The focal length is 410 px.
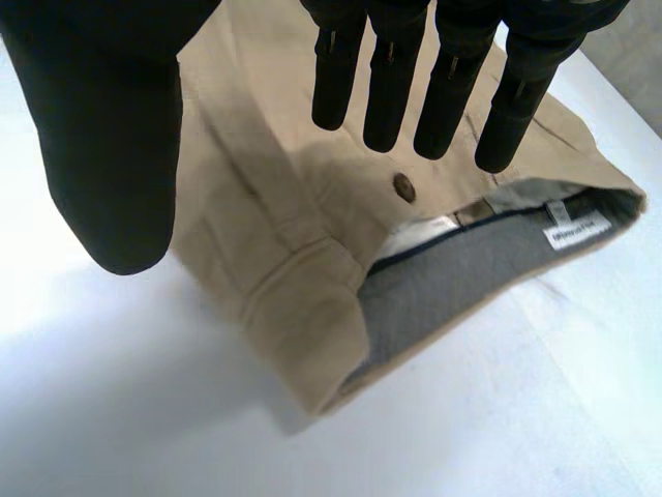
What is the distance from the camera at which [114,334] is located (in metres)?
0.149

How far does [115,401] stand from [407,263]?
0.502 feet

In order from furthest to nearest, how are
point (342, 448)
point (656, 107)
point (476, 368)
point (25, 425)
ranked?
point (656, 107) > point (476, 368) > point (342, 448) > point (25, 425)

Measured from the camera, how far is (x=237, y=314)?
0.545 ft

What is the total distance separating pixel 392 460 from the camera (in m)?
0.168

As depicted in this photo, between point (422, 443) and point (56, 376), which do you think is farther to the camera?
point (422, 443)

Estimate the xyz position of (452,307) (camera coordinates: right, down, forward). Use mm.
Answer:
(68, 34, 221)

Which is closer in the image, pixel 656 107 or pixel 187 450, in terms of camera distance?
pixel 187 450

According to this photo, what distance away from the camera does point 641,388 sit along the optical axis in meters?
0.260

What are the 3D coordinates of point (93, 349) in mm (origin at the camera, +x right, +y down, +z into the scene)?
(-83, 37, 144)

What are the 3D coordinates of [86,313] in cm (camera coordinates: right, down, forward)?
(-8.9, 2.5, 14.9)

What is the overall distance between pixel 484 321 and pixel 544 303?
0.060 metres

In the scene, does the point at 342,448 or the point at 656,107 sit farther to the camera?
the point at 656,107

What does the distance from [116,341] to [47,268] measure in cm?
3.8

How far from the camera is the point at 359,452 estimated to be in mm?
163

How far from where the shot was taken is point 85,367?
0.460 feet

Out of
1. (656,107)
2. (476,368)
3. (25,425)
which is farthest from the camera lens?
(656,107)

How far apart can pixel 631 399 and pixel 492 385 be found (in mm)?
114

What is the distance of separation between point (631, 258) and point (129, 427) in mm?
392

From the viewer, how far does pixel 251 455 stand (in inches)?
5.79

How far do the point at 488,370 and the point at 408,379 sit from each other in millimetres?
52

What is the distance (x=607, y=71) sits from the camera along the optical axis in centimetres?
64.4

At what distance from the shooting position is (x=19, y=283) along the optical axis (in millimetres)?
145
